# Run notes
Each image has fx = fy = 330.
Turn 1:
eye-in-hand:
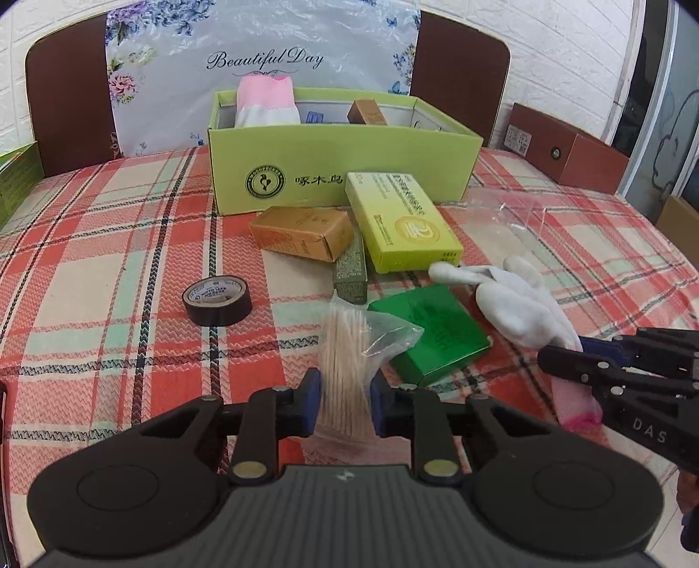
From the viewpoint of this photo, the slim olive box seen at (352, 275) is 22.2 cm away.
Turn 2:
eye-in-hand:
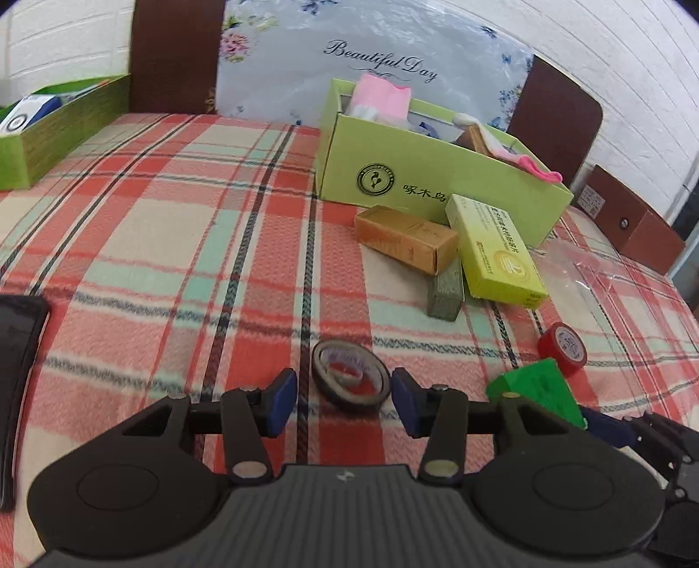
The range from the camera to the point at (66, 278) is 17.0 cm.
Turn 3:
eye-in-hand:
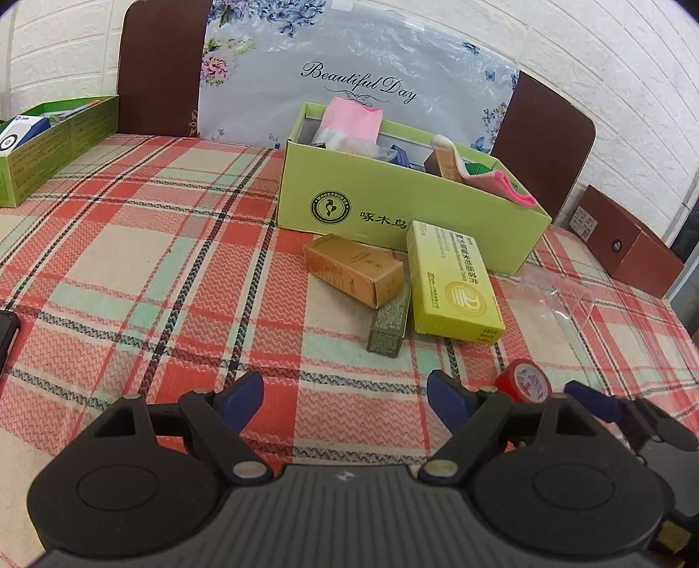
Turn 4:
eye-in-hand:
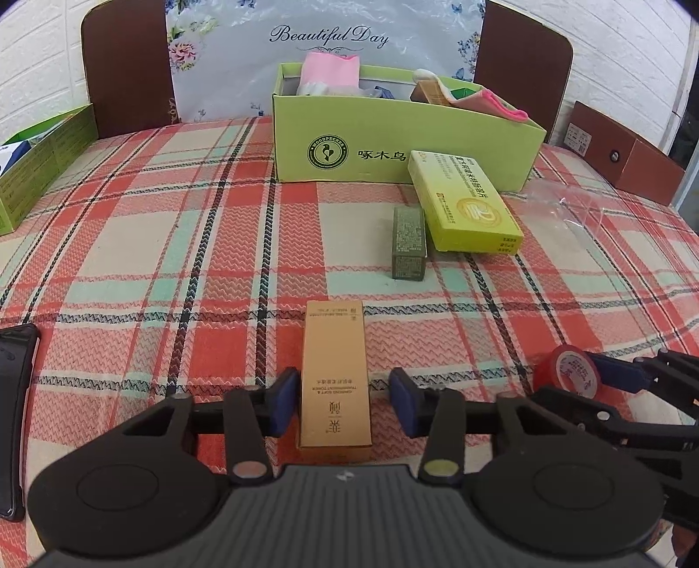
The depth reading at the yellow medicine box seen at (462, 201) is 23.0 cm.
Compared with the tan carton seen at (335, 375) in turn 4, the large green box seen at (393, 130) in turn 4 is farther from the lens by 12.7 cm.
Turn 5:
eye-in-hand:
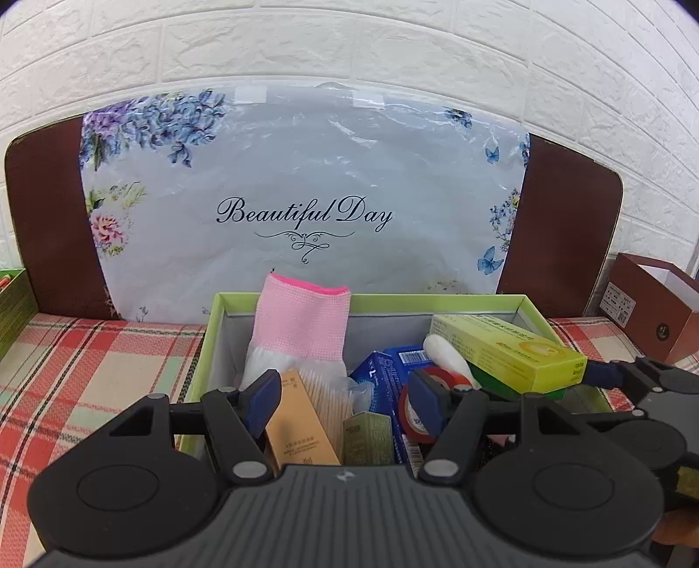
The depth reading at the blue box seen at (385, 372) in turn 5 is 22.4 cm.
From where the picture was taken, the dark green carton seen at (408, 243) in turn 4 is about 21.8 cm away.
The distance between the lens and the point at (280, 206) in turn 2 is 28.5 cm.
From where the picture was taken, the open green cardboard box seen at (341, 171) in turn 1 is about 29.6 cm away.
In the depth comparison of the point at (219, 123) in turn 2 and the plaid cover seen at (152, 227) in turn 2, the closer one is the plaid cover seen at (152, 227) in turn 2.
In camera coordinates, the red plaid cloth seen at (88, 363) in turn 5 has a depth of 27.1 cm.
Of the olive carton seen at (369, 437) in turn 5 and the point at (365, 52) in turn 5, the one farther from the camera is the point at (365, 52) in turn 5.
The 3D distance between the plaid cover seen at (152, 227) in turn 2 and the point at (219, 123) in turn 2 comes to 26.1 cm.
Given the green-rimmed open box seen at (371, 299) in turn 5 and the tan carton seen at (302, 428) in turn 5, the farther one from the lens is the green-rimmed open box.
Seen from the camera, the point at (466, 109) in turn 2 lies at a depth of 44.8 cm.
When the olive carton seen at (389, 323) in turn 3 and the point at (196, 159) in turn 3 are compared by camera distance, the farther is the point at (196, 159) in turn 3.
